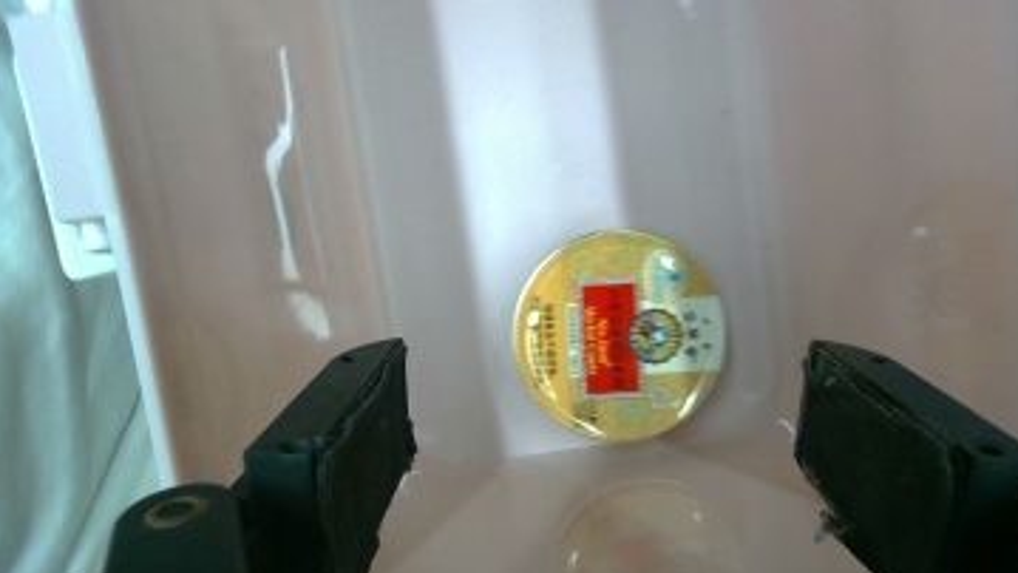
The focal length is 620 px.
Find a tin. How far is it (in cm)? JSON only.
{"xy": [622, 336], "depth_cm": 20.3}
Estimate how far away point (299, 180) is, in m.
0.221
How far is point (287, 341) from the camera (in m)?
0.226
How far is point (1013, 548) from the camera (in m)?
0.067
